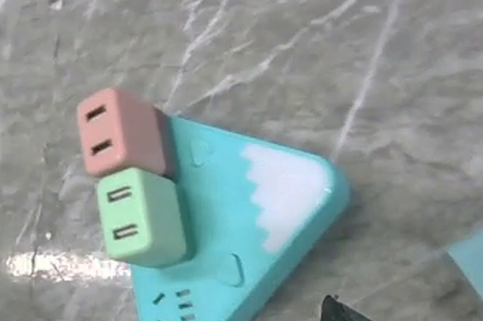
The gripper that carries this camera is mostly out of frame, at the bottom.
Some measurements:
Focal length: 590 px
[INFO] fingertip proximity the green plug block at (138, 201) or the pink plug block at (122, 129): green plug block
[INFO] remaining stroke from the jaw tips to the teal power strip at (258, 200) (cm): 11.8
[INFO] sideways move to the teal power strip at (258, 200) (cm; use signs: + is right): +4.6
